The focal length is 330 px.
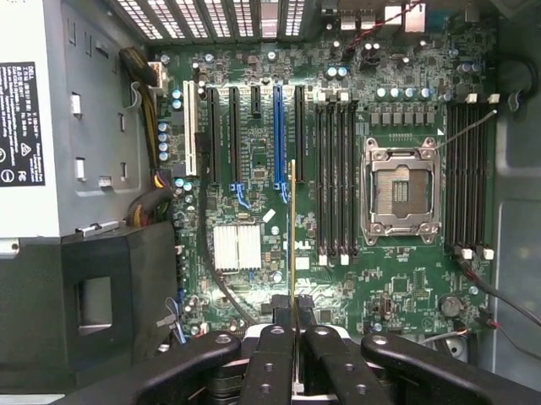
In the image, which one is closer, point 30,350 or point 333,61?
point 30,350

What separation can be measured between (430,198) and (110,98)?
0.291m

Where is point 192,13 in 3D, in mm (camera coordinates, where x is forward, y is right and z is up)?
(255, -60, 150)

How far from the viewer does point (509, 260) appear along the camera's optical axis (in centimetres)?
30.5

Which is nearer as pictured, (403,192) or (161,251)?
(161,251)

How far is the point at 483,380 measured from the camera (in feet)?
0.260

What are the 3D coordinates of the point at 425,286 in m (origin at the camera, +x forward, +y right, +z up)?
(0.328, 0.155, -0.079)

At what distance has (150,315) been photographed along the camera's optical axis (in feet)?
0.780

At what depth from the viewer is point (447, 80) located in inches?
12.27

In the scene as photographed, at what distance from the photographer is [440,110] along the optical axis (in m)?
0.314

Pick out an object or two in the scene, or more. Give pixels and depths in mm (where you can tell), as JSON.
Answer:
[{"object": "thin wire", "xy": [466, 129]}, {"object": "ram", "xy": [292, 236]}, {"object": "low heatsink", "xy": [237, 246], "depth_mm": 318}, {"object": "power supply", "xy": [30, 126], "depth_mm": 174}, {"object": "socket", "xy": [401, 190], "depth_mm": 317}]

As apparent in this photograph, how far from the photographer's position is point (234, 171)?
0.316m

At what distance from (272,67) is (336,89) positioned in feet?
0.208

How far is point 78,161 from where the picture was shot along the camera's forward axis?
19.8 centimetres

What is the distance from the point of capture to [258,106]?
31.0 cm

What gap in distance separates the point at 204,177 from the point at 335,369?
0.833 feet

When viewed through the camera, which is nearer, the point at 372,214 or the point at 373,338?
the point at 373,338
